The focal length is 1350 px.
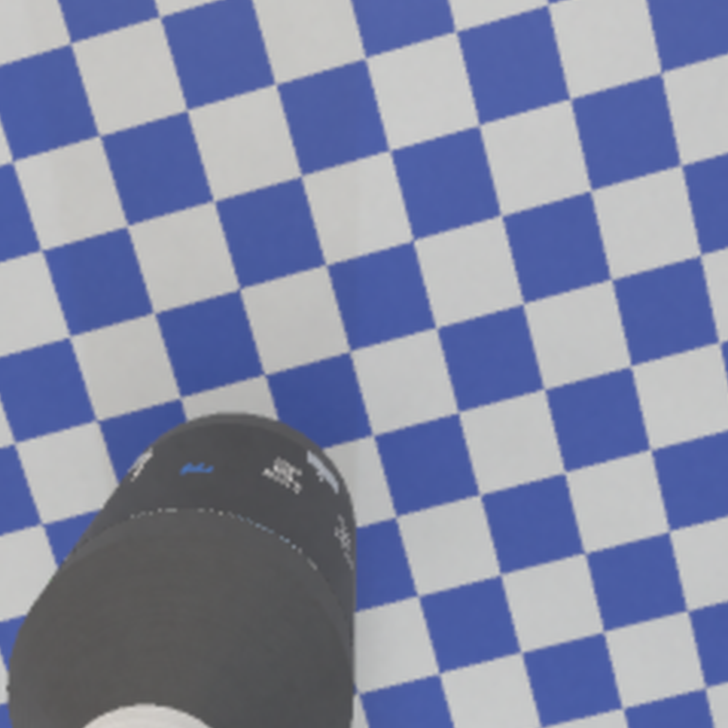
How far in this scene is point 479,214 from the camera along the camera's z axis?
35.1 cm

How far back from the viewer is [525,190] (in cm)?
35.0

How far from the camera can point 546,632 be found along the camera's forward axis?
36.8 cm

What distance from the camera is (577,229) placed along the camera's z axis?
1.154 feet

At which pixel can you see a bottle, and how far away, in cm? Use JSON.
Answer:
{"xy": [190, 665], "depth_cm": 22.2}

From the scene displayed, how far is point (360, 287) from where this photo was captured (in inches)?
13.93

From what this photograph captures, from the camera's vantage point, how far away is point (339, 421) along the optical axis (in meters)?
0.36
